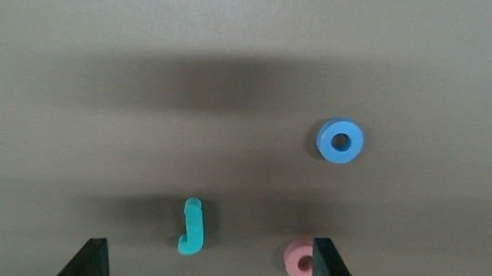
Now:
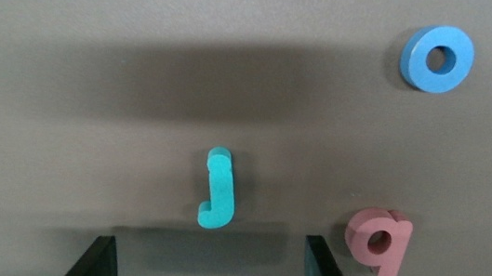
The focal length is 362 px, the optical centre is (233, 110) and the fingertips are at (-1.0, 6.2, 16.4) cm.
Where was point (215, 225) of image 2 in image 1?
[190, 252]
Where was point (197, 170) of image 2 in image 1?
[178, 214]
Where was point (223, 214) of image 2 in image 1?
[196, 244]
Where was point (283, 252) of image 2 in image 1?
[239, 271]
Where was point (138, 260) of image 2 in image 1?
out of view
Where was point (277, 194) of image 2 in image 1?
[234, 230]
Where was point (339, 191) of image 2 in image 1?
[276, 227]
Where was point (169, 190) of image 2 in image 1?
[158, 227]
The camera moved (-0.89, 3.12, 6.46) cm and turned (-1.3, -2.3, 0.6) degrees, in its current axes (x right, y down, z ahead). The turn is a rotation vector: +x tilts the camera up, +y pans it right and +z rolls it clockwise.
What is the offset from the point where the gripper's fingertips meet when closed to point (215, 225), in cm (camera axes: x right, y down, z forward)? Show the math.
In image 1: (190, 252)
Lens distortion: small, but the parallax is too slight for a reliable depth
Depth by eye ≈ 14.8 cm
Right of the camera = (x - centre x) * depth / focal length = (215 - 233) * 14.8 / 362 = -0.7 cm
Down from the camera = (y - centre y) * depth / focal length = (225 - 110) * 14.8 / 362 = 4.7 cm
Offset = (right, down, depth) - fingertips = (-0.7, 4.7, 14.8) - (-1.0, 6.2, 16.4) = (0.3, -1.5, -1.6) cm
Between the fingers? maybe
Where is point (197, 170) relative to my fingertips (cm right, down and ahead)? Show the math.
In image 1: (178, 214)
Lens distortion: small
With the camera's turn undone = (178, 214) rotated by (1.3, 2.3, -0.6) degrees = (194, 205)
Shift in y = 205 - 170 = 35 px
Pixels from centre = 205 - 110 = 95 px
Depth = (focal length * move down - pixels from centre * move ahead) / shift = (362 * 3.12 - 95 * 6.46) / 35 = (1129.44 - 613.7) / 35 = 515.74 / 35 = 14.7 cm
Right of the camera = (x - centre x) * depth / focal length = (197 - 233) * 14.7 / 362 = -1.5 cm
Down from the camera = (y - centre y) * depth / focal length = (170 - 110) * 14.7 / 362 = 2.4 cm
Offset = (right, down, depth) - fingertips = (-1.5, 2.4, 14.7) - (-1.0, 6.2, 16.4) = (-0.5, -3.8, -1.7) cm
Between the fingers? no
